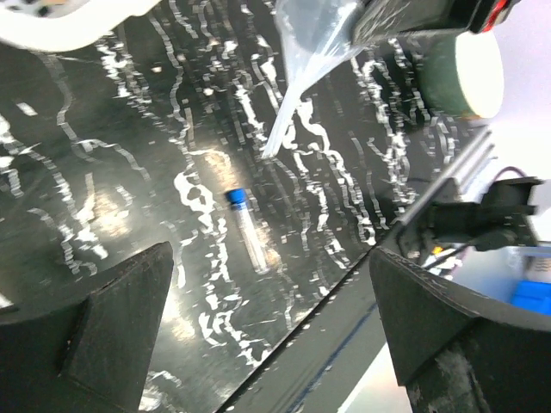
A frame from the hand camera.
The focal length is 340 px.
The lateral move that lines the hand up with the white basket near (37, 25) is 0.104 metres left.
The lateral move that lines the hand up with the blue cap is 0.037 metres left.
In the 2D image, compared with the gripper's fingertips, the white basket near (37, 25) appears higher.
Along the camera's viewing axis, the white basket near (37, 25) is 0.147 metres out.
